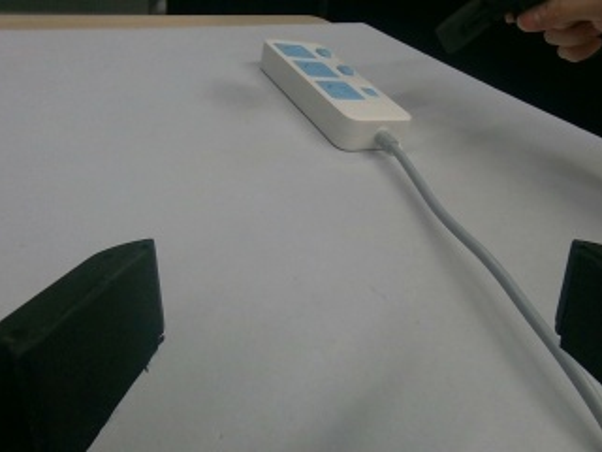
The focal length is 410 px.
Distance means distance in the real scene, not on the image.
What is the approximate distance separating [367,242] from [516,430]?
122 millimetres

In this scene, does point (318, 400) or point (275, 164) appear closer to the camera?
point (318, 400)

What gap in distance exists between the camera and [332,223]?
0.254m

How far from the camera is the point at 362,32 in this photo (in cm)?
60.6

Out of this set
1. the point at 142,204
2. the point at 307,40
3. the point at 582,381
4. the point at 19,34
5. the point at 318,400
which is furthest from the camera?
the point at 307,40

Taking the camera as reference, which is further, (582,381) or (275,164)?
(275,164)

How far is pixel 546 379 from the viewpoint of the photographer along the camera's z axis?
0.198 m

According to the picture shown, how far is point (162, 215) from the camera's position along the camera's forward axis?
227mm

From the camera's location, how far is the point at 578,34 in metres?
0.337

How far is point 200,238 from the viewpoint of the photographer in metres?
0.220

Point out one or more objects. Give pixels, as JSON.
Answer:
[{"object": "grey cable", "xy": [476, 255]}]

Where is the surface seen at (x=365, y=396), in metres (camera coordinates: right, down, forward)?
(0.028, 0.072, 0.172)

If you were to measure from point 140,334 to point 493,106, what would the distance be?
0.528 m

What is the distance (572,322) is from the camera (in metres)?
0.082

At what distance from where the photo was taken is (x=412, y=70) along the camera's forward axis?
0.527 metres

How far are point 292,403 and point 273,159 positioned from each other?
0.177m

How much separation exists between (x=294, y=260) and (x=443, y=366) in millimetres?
92

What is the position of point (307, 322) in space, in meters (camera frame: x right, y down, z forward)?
(0.003, 0.046, 0.194)
